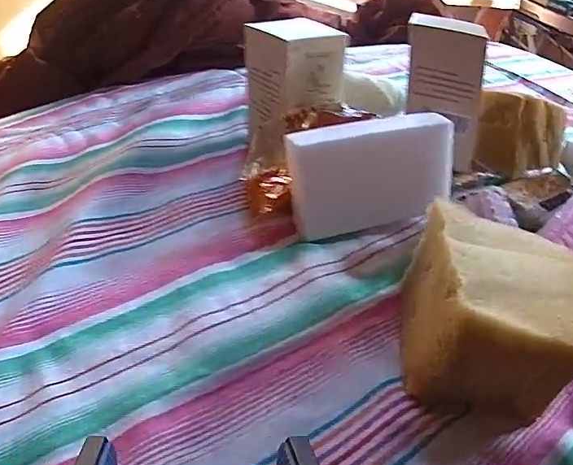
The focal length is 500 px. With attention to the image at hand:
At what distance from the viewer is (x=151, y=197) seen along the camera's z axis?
0.311 metres

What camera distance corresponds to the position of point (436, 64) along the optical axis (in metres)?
0.294

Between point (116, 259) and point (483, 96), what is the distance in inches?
11.10

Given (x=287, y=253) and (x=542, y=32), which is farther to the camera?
(x=542, y=32)

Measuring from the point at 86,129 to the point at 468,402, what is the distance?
1.155 feet

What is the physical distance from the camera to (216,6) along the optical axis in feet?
1.483

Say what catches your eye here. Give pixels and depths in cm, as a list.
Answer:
- white block (369, 182): 27.1 cm

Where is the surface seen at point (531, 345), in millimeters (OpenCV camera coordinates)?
(86, 35, 155)

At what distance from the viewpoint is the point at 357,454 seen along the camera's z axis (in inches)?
6.76

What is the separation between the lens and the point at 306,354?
0.211 m

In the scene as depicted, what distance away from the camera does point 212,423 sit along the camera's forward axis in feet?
0.587

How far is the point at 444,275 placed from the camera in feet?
0.592

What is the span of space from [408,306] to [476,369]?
5.5cm

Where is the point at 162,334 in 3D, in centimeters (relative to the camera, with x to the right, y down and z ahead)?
(-5.5, 4.5, 21.5)

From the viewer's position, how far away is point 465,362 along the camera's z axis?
6.58 inches

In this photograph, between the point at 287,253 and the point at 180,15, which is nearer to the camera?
the point at 287,253

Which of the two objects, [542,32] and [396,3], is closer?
[396,3]

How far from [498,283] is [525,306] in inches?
0.53
